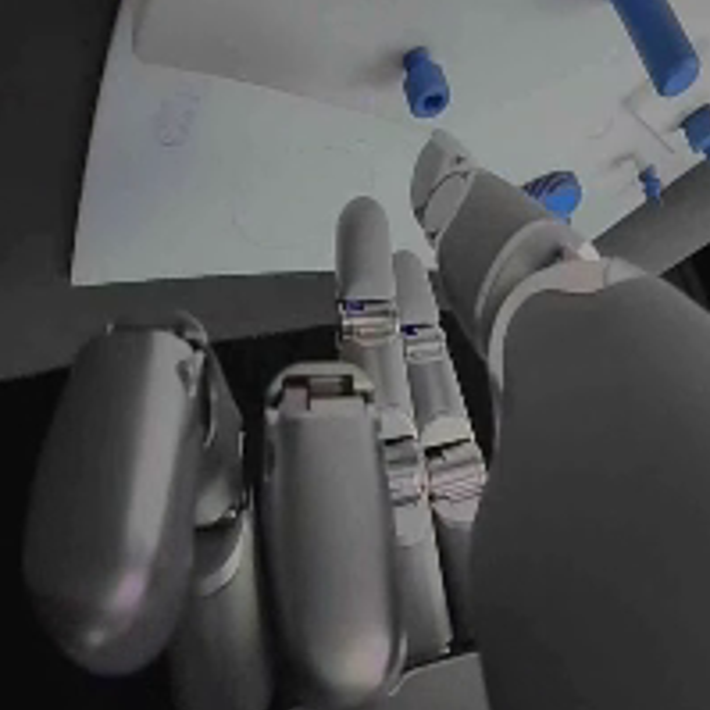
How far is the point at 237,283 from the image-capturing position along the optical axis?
0.880 feet

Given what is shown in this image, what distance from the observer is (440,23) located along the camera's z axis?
13.8 centimetres

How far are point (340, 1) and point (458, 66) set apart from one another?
0.182 feet

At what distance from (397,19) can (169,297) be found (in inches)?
6.65

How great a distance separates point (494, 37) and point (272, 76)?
7.5cm

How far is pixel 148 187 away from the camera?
18.1cm

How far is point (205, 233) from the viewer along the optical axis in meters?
0.217

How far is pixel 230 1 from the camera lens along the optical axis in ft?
0.366

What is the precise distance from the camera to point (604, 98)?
0.675ft

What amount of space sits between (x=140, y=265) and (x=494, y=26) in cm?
17.0

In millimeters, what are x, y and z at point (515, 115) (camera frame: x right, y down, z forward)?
(69, -89, 202)

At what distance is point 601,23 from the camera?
0.149 meters

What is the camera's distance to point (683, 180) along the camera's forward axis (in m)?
0.351

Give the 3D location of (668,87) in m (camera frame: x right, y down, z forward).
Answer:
(0.091, -0.069, 0.117)

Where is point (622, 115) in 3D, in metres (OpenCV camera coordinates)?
(0.140, -0.110, 0.224)

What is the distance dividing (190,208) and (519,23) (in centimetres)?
14.0

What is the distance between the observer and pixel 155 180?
179 mm
